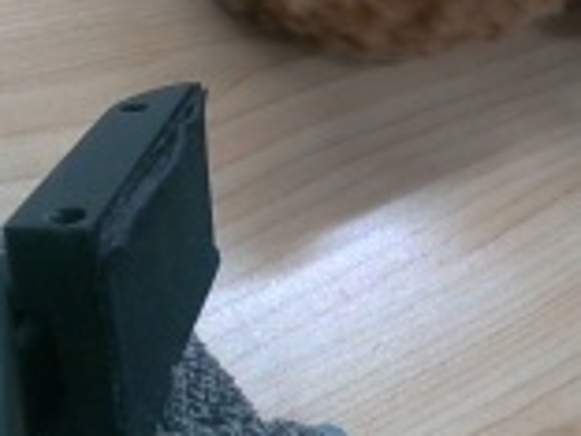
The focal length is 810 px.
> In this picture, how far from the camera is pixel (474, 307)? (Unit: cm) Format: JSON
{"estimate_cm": 21.6}
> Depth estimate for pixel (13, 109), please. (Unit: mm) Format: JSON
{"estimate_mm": 202}
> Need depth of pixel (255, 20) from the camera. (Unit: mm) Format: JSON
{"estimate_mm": 241}
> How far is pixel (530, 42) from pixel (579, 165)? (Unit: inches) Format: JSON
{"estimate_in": 2.1}
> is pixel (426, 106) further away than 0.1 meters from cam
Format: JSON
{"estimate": true}
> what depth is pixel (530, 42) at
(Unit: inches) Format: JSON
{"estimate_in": 11.1}
